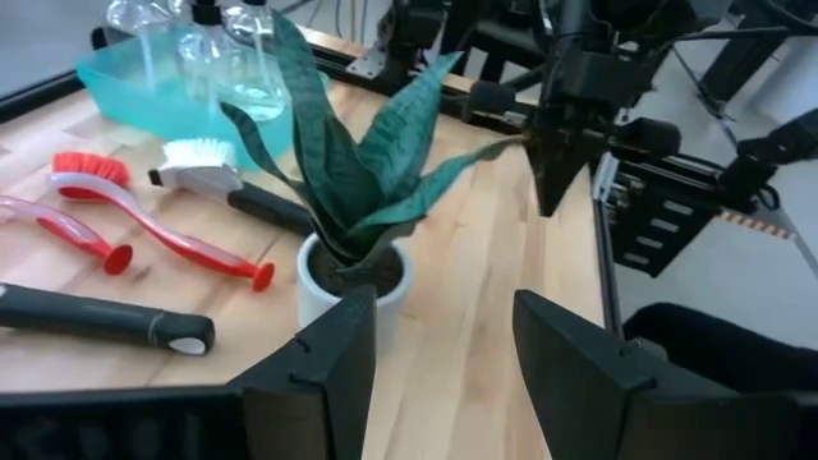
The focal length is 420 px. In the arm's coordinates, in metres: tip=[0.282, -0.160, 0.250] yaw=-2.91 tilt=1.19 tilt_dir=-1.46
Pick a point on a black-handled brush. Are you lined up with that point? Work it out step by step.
Black-handled brush: at (35, 311)
Where the gripper would land if lowered vertically: below the image
Gap right in the image ≈ -0.235 m
Gap up in the image ≈ 0.119 m
Image right, in the arm's axes = (cos(yaw), sin(yaw)) = (cos(-2.91), sin(-2.91)) = (-0.973, -0.230)
Image up, in the arm's axes = (-sin(yaw), cos(yaw)) = (0.230, -0.973)
Move = gap right * image right + gap up * image up = -0.235 * (-0.973, -0.230) + 0.119 * (0.230, -0.973) = (0.256, -0.062) m
New position = tip + move = (0.282, -0.160) + (0.256, -0.062) = (0.538, -0.222) m
Length of the move = sqrt(0.256^2 + (-0.062)^2) = 0.263 m
Lined up (within 0.02 m)? 0.263 >= 0.02, so no
